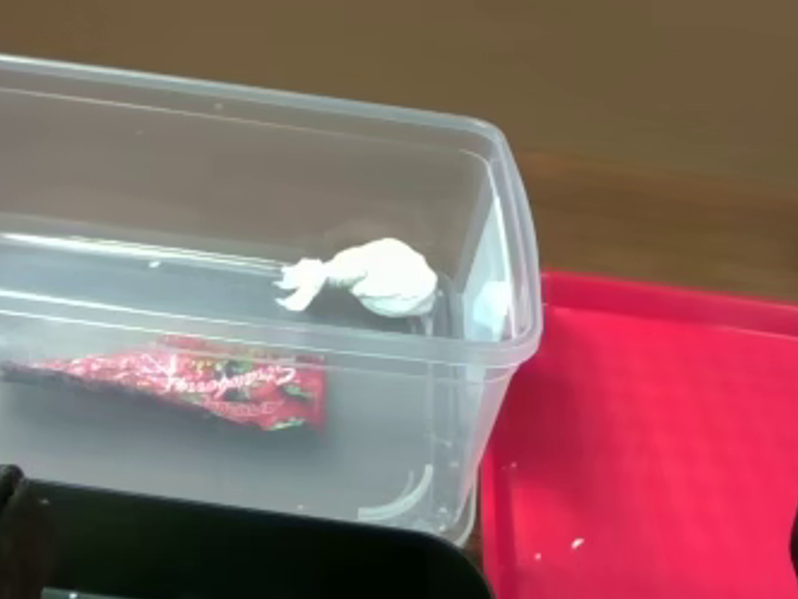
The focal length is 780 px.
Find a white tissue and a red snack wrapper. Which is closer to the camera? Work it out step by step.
White tissue: pixel (380, 268), depth: about 38.9 cm
Red snack wrapper: pixel (258, 388), depth: about 33.4 cm
Compare the depths: 33.4 < 38.9
Closer to the camera: red snack wrapper
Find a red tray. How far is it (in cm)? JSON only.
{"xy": [691, 393], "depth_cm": 39.0}
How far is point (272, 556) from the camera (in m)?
0.249
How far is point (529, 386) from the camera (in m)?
0.378
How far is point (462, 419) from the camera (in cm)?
26.1
